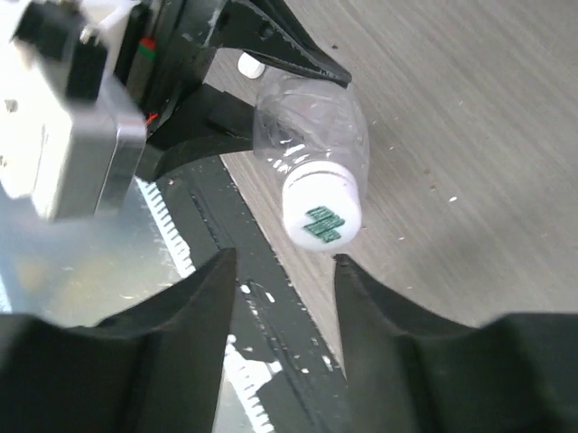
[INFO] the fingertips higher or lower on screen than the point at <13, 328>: higher
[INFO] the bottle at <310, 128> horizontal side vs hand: right
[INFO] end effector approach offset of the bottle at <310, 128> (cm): 5.2
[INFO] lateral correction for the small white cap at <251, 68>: left
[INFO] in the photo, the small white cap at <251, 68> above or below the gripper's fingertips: above
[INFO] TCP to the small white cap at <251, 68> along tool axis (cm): 33.2
